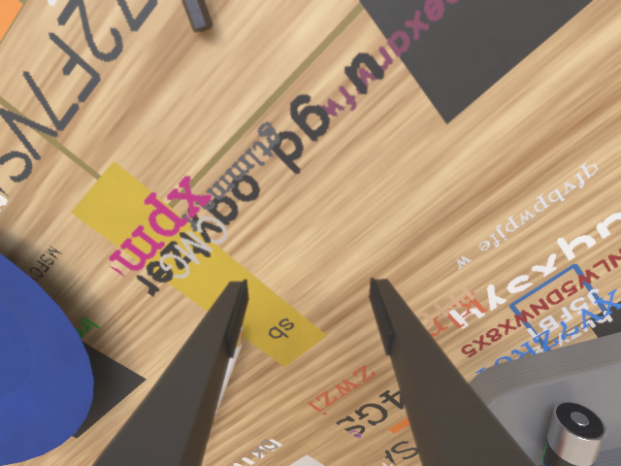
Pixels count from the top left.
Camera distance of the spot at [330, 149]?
approx. 14.4 cm
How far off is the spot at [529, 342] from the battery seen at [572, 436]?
approx. 6.3 cm
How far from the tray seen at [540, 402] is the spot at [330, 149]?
approx. 21.8 cm
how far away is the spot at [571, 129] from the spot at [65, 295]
approx. 25.4 cm
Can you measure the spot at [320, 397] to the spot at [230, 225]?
approx. 12.9 cm
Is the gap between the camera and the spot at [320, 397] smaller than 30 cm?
yes
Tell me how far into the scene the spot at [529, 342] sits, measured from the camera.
approx. 19.8 cm
